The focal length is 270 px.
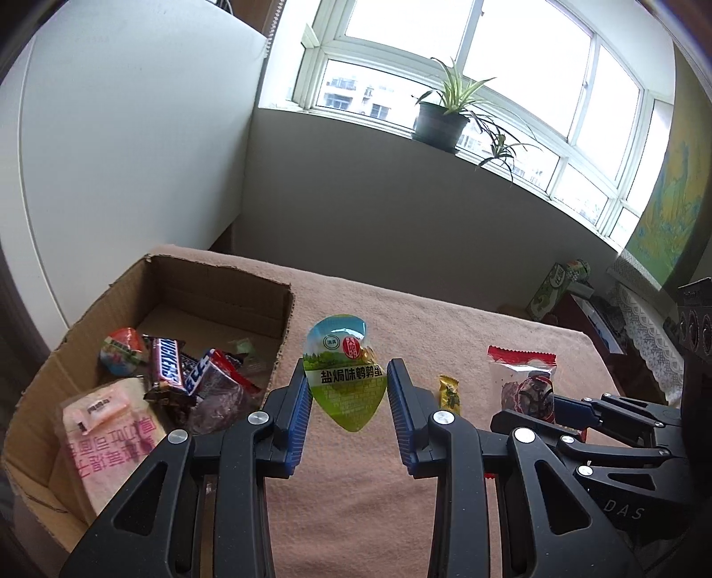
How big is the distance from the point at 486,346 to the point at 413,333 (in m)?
0.111

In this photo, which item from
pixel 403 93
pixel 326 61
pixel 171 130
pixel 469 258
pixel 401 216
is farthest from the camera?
pixel 403 93

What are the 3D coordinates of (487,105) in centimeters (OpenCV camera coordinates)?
(73.5, -102.1, 106.9)

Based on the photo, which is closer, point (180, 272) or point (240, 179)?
point (180, 272)

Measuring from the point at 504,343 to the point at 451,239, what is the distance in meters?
0.499

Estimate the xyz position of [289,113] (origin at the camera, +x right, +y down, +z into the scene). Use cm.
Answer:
(-15.4, -45.8, 56.6)

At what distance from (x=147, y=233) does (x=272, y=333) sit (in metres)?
0.256

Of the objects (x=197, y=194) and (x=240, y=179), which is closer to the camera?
(x=197, y=194)

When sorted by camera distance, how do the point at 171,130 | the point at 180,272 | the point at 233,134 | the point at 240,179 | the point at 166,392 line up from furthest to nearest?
the point at 240,179 → the point at 233,134 → the point at 171,130 → the point at 180,272 → the point at 166,392

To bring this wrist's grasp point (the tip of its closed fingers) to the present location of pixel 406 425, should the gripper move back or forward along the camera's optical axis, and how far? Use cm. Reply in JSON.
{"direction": "back", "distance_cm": 5.6}

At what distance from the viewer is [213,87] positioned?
1.092 feet

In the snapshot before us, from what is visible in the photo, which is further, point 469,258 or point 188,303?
point 469,258

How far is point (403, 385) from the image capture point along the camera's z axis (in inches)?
3.68

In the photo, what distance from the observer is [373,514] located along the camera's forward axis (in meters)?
0.149

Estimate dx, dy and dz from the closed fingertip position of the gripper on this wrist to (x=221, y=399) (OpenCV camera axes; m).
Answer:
(-0.084, 0.033, 0.023)

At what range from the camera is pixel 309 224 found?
2.470 feet

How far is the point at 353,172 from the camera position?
2.180 ft

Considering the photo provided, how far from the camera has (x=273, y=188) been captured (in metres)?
0.686

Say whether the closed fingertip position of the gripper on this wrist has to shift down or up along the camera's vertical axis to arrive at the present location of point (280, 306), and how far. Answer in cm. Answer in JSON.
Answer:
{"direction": "up", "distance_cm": 2.5}

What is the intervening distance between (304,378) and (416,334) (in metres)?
0.238

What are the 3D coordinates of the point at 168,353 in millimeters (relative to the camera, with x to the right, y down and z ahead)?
(-137, 43, 170)

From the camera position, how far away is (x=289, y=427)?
0.074 meters

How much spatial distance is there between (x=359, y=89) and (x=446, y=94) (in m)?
0.782

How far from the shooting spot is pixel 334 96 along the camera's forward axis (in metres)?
1.127

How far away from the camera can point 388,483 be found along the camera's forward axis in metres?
0.171

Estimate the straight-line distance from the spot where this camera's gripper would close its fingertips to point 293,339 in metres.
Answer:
0.147

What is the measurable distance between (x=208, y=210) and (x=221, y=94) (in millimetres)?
250
